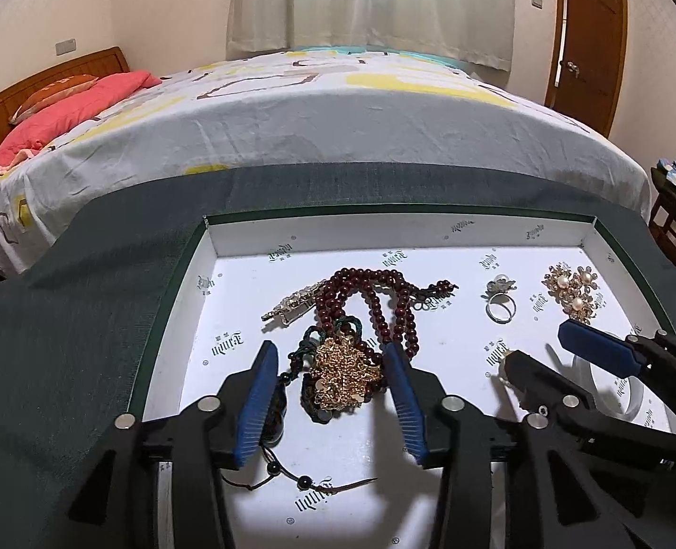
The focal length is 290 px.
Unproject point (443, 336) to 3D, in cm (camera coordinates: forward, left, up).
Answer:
(15.1, -5.8, -3.4)

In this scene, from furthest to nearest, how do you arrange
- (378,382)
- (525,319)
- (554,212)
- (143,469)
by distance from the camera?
1. (554,212)
2. (525,319)
3. (378,382)
4. (143,469)

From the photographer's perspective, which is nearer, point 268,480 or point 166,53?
point 268,480

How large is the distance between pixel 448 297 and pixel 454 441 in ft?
0.382

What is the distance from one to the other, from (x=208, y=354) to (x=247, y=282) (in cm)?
5.4

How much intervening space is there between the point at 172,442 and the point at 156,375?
0.059 meters

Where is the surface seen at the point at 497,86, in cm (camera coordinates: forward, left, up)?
(136.1, -101.8, 119.3)

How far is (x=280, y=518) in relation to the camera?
0.287 ft

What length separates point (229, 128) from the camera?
330 mm

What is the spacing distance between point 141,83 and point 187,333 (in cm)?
145.9

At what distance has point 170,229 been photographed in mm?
241

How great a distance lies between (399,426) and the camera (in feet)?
0.386

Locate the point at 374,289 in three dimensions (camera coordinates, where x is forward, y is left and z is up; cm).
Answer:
(17.4, -2.2, -0.9)

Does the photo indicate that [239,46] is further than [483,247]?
Yes

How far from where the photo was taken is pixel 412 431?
7.6 centimetres

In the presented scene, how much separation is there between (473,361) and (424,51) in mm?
1710

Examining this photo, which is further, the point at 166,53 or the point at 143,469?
the point at 166,53

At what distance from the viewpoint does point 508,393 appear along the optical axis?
0.125 m

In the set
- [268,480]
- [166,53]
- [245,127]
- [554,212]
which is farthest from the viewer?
[166,53]

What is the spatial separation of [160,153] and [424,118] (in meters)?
0.364

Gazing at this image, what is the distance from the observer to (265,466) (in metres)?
0.104

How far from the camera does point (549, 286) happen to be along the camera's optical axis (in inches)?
6.79

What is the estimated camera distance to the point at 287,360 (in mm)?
142
